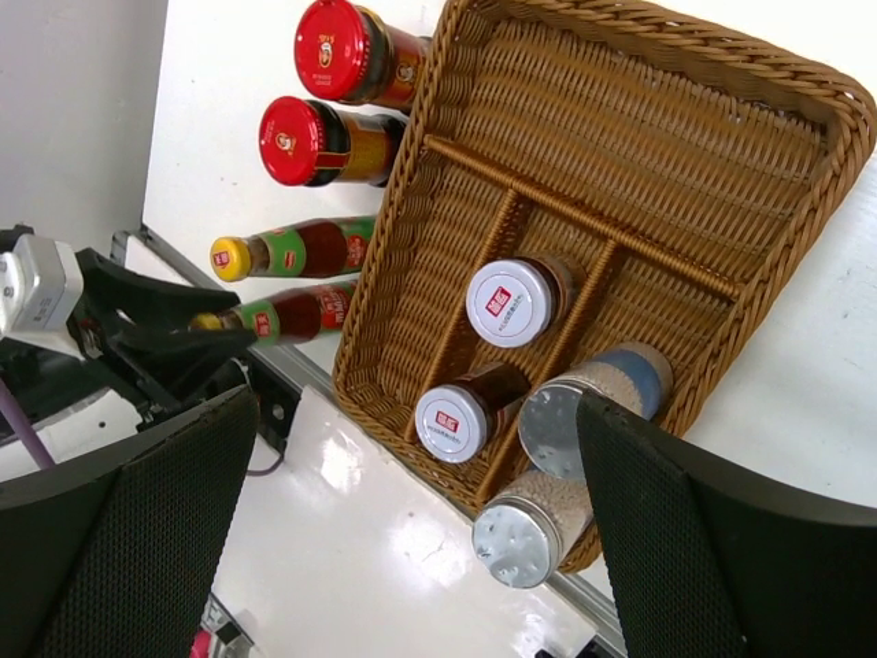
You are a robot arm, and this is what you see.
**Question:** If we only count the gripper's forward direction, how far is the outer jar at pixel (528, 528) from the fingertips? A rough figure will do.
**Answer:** 0.04m.

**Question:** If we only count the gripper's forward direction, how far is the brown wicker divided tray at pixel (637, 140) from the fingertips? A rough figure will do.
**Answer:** 0.28m.

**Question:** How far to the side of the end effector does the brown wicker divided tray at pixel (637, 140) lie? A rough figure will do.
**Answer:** 0.15m to the right.

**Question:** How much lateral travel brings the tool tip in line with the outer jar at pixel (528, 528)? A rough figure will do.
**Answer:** 0.06m to the right.

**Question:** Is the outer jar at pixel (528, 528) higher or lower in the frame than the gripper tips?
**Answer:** Lower.

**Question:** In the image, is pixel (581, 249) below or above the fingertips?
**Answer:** Above.

